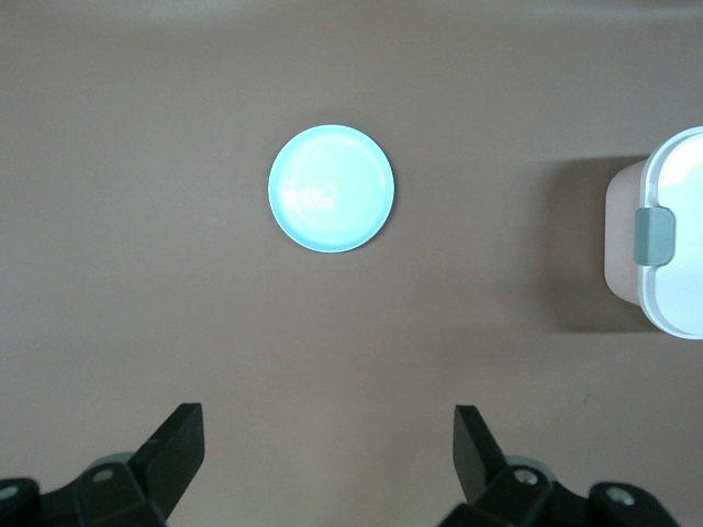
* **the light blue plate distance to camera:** 63 centimeters.
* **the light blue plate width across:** 18 centimeters.
